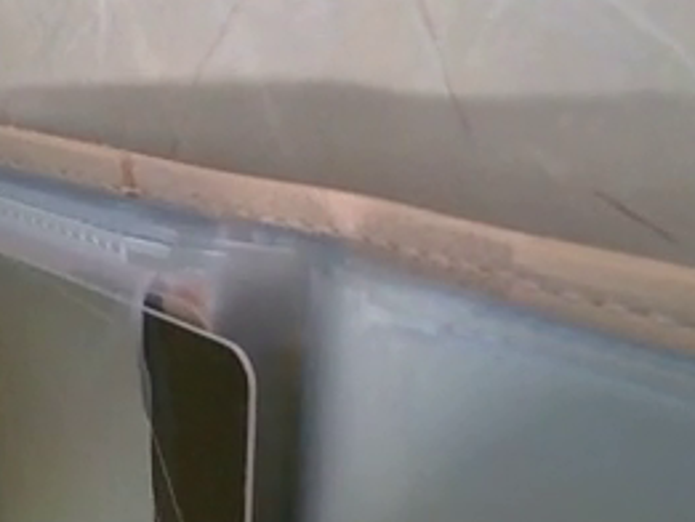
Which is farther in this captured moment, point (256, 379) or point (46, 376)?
point (46, 376)

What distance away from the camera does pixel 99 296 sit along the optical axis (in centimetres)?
11.1

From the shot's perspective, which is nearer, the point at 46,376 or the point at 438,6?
the point at 438,6

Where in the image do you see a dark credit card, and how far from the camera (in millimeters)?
(198, 507), 105 millimeters

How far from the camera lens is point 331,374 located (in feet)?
0.311

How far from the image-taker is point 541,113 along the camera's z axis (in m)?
0.085

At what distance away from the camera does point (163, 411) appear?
0.107 meters

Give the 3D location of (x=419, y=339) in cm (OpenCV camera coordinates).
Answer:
(0.6, 0.7, 9.0)

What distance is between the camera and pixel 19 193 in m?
0.118

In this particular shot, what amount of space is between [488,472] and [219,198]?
0.037 metres

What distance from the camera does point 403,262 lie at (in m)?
0.091

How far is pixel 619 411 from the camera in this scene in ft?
0.266

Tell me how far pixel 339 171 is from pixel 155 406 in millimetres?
32

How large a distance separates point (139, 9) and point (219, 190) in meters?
0.020

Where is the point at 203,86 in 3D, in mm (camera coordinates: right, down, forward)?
(-14, -17, 103)

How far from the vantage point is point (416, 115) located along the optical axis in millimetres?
91

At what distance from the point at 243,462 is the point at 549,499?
31 mm

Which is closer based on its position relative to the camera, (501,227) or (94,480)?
(501,227)
